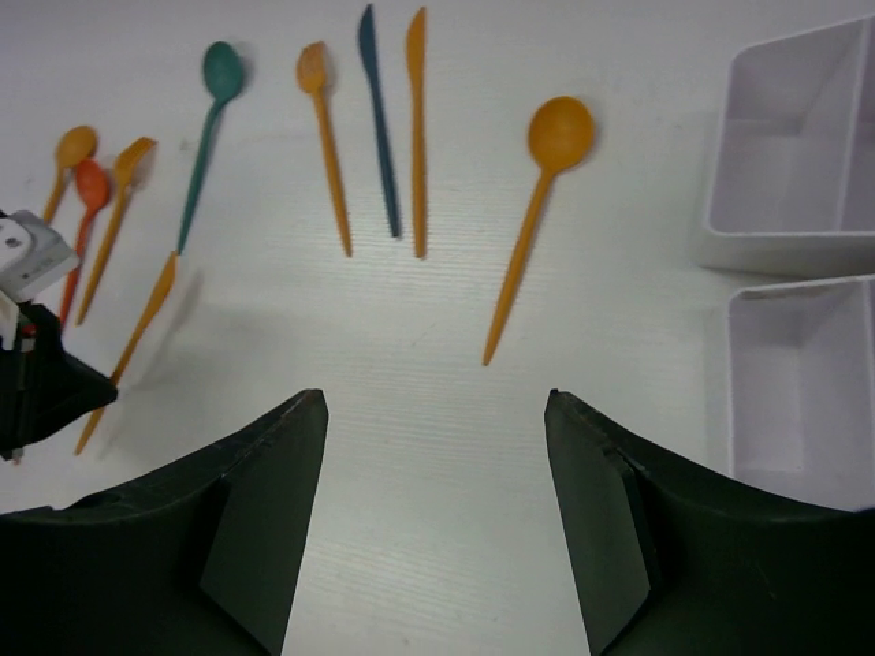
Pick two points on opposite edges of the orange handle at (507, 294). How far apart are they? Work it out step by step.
Physical size ~ 13.0 cm
Opposite edges: (484, 365), (548, 173)
Apparent size = sqrt((548 - 484)**2 + (365 - 173)**2) = 202 px
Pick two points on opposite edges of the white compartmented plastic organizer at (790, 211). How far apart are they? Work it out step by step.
Physical size ~ 11.0 cm
Opposite edges: (784, 38), (784, 274)
Apparent size = 274 - 38 = 236 px
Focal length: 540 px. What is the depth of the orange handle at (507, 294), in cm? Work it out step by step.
Depth = focal length * physical size / apparent size = 540 * 13.0 / 202 = 34.8 cm
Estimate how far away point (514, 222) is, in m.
0.35
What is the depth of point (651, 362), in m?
0.32
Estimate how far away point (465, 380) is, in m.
0.35
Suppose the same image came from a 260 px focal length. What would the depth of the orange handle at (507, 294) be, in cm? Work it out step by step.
Depth = focal length * physical size / apparent size = 260 * 13.0 / 202 = 16.7 cm
